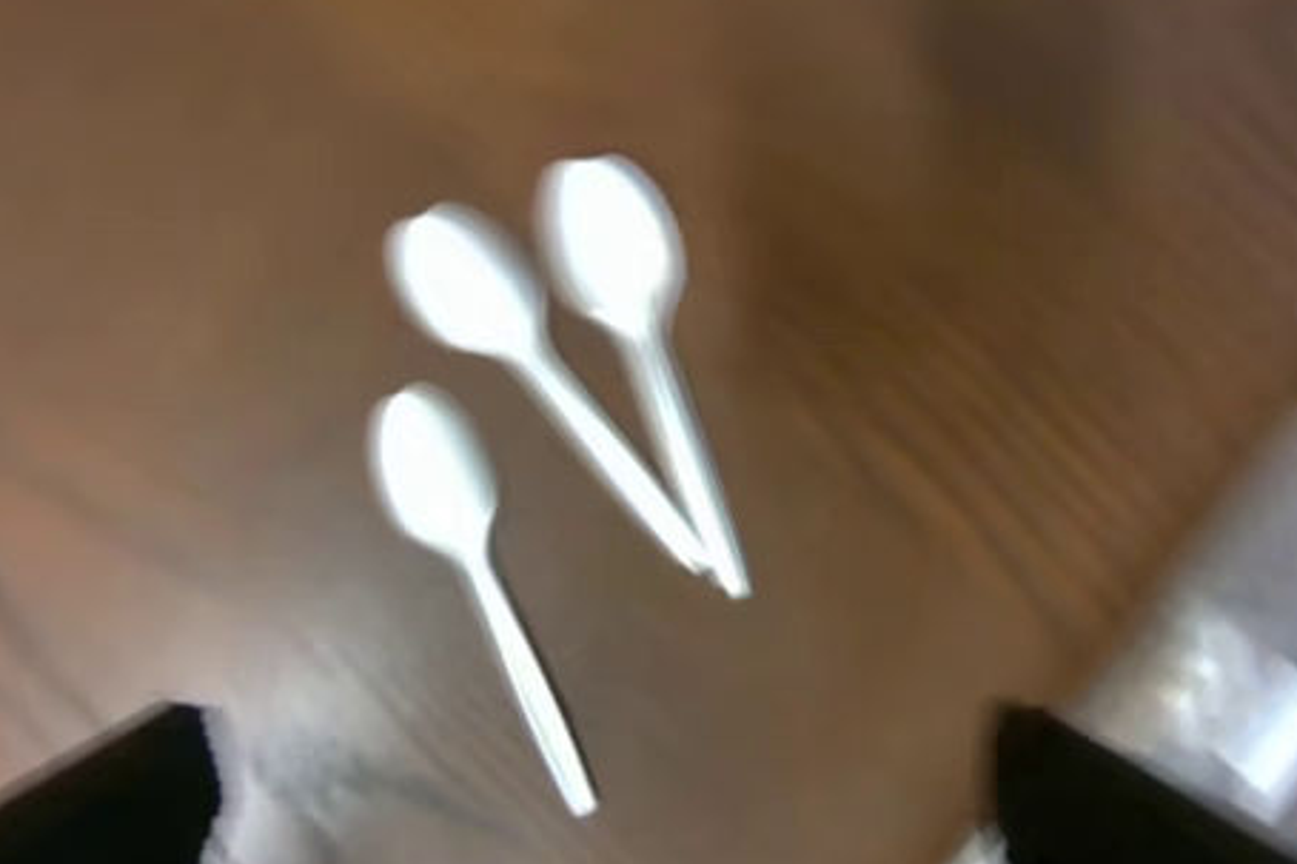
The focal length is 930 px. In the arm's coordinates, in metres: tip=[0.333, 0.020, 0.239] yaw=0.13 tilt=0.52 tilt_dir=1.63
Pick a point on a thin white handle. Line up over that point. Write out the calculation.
Thin white handle: pixel (545, 722)
Where the gripper would land: (565, 563)
Offset right in the picture ≈ -0.007 m
Offset up in the picture ≈ -0.059 m
Picture right, in the arm's axes = (cos(yaw), sin(yaw)) = (cos(0.13), sin(0.13)) = (0.992, 0.130)
Picture up, in the arm's axes = (-sin(yaw), cos(yaw)) = (-0.130, 0.992)
Move = offset right × picture right + offset up × picture up = -0.007 × (0.992, 0.130) + (-0.059) × (-0.130, 0.992) = (0.001, -0.059) m
Target = tip + move = (0.333, 0.020) + (0.001, -0.059) = (0.334, -0.039) m
Distance to move = √(0.001² + (-0.059)²) = 0.059 m
Lined up before moving (within 0.02 m)? 0.059 ≥ 0.02, so no
